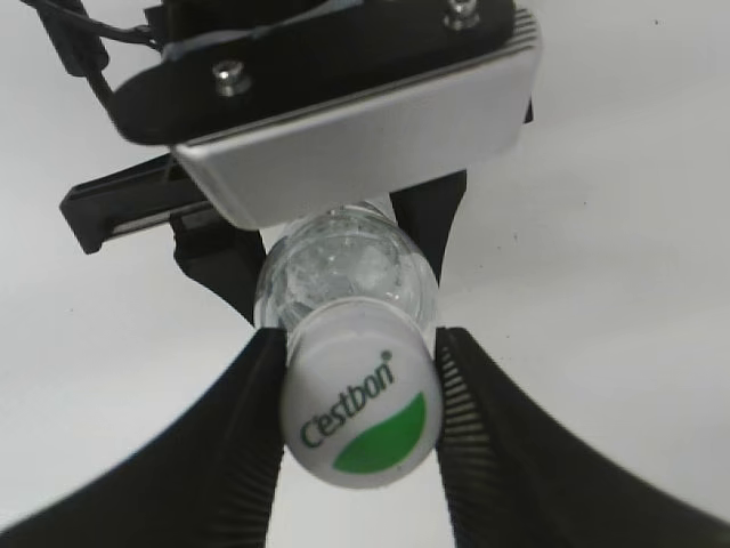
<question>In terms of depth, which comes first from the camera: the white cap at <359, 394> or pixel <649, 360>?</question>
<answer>The white cap at <359, 394></answer>
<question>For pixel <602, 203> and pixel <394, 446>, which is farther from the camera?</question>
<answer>Pixel <602, 203></answer>
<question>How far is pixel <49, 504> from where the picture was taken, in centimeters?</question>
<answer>28.8 centimetres</answer>
